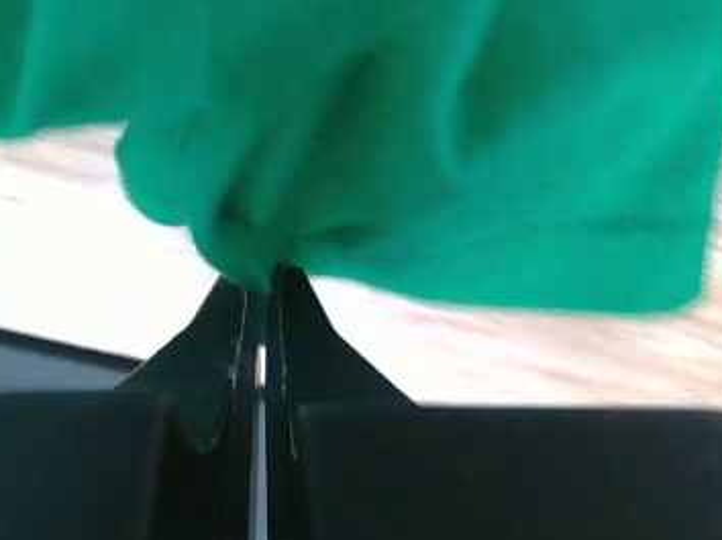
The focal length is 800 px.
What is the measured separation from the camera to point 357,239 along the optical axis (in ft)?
0.472

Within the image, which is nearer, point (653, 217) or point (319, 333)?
point (319, 333)

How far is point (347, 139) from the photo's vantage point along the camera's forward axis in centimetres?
13.3

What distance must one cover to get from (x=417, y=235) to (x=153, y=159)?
49 mm

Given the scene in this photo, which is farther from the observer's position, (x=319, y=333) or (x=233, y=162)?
(x=233, y=162)

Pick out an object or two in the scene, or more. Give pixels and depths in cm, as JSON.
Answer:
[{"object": "green cloth", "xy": [400, 33], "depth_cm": 12.5}]

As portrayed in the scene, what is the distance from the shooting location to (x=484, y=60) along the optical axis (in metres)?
0.131

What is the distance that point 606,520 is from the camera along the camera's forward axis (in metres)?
0.034

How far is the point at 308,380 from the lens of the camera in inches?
3.60

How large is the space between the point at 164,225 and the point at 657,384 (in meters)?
0.117

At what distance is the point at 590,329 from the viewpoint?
179 mm

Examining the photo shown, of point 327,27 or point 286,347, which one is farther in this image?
point 327,27

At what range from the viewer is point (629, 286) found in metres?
0.162

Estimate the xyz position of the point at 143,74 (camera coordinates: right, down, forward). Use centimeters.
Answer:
(-3.4, -3.1, 12.1)

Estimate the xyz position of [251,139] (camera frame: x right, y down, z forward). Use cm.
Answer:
(-1.8, -2.2, 13.1)

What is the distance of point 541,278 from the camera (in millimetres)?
160

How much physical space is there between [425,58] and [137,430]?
10.1 centimetres

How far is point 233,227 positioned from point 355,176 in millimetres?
24
